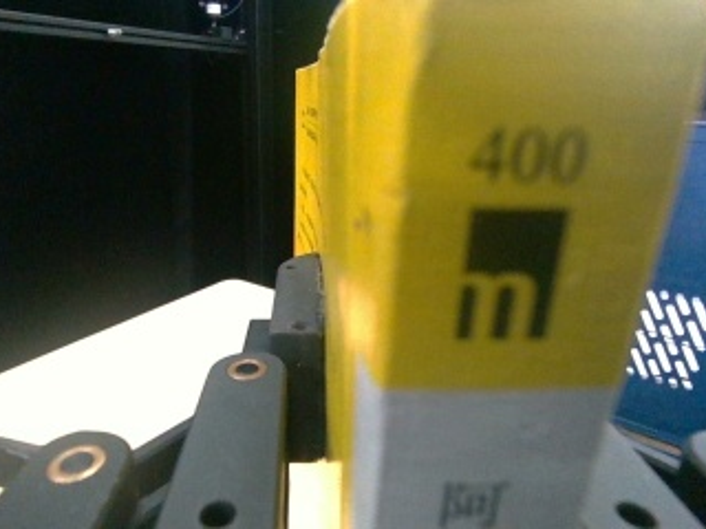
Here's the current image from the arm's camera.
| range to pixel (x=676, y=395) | 17.2 in |
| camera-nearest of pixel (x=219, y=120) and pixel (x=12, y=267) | Pixel (x=12, y=267) |
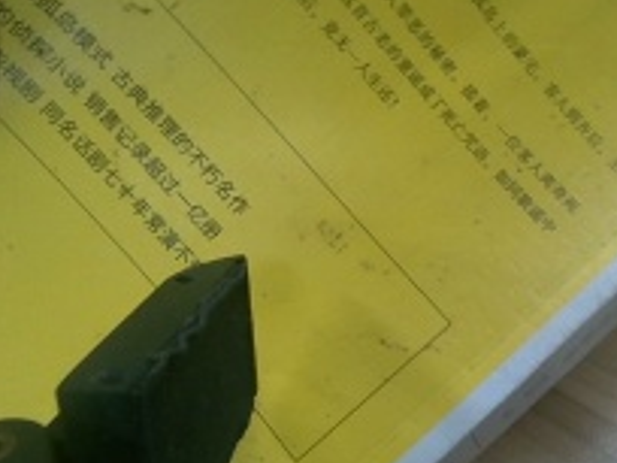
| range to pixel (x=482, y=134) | 4.7 in |
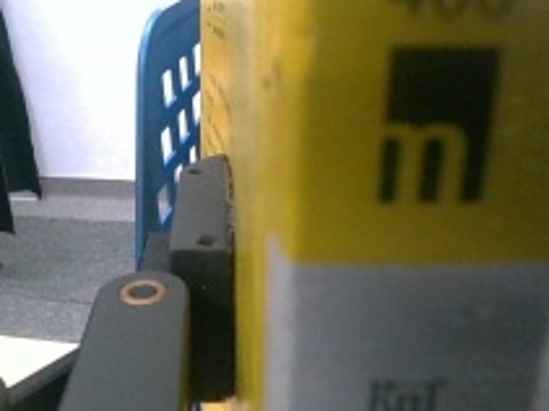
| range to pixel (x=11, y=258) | 66.0 in |
